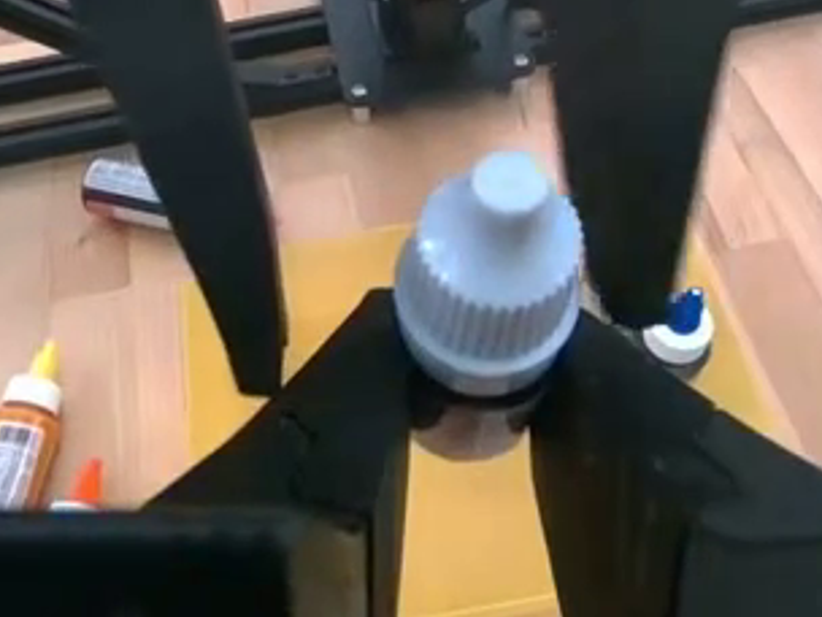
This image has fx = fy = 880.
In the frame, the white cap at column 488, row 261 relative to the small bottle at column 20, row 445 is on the right.
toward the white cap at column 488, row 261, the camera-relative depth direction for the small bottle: closer
